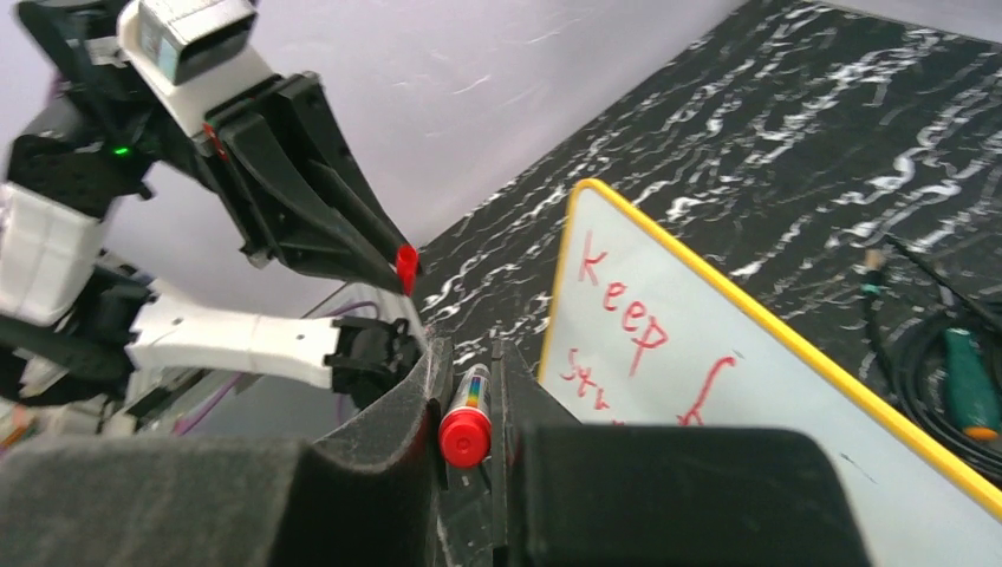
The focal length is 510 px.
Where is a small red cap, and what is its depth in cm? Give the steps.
Location: (405, 254)
Edges: (407, 245), (407, 294)
Span in pixels = 294 - 245 = 49 px
Actual span ≈ 2.8 cm
Distance from the camera = focal length * actual span / span in pixels = 510 * 2.8 / 49 = 29.1 cm
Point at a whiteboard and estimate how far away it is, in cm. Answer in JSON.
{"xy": [669, 353], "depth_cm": 30.6}
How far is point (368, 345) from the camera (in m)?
0.547
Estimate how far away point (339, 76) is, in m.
0.672
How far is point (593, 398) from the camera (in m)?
0.397
